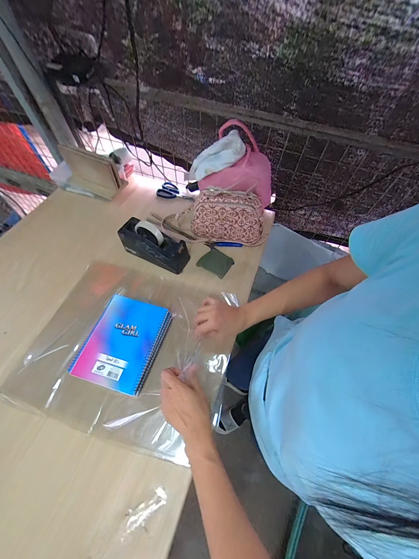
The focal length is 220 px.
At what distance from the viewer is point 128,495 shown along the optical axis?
0.417 metres

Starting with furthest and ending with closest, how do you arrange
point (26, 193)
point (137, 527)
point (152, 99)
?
point (26, 193)
point (152, 99)
point (137, 527)

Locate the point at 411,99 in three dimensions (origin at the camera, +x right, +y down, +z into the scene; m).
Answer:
(0.522, -0.464, 0.555)

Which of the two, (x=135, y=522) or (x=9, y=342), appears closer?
(x=135, y=522)

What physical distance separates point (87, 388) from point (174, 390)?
26.1cm

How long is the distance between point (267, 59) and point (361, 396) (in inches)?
30.52

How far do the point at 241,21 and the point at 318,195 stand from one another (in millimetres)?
529

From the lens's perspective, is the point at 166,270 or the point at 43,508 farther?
the point at 166,270

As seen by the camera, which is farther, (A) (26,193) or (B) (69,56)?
(A) (26,193)

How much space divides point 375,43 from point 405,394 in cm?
79.4

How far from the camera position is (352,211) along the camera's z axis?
807 mm

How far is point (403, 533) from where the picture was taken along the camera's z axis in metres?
0.134

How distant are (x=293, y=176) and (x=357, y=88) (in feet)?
0.861

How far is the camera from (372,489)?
5.94 inches

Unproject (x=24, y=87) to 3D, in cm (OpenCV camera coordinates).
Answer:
(-63.6, -66.0, 74.0)

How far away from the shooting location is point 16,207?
170.7cm

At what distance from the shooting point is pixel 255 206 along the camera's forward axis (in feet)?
2.091

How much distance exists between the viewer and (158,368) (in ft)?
1.741

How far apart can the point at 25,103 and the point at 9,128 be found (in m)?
0.319

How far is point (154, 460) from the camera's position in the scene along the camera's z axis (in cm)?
44.2

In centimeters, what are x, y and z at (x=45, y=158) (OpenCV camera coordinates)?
(-81.9, -60.4, 107.2)

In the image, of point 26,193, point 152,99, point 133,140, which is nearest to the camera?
point 152,99

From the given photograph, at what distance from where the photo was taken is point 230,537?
0.260 metres
